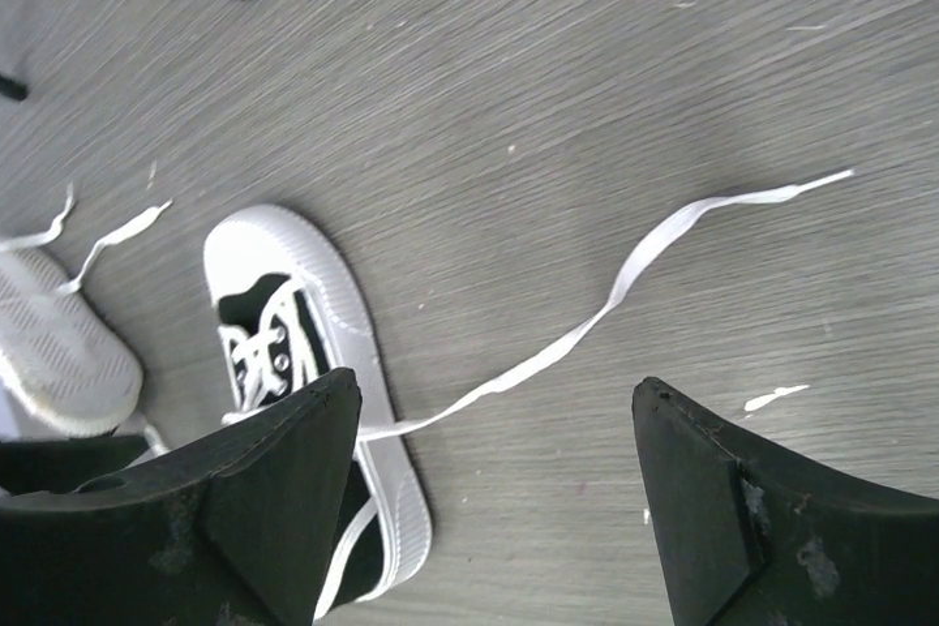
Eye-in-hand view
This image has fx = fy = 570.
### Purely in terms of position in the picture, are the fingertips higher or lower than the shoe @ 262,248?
lower

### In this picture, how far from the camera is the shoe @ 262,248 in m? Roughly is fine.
approx. 0.32 m

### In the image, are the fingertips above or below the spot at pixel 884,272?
below

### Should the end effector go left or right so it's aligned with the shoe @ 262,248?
left

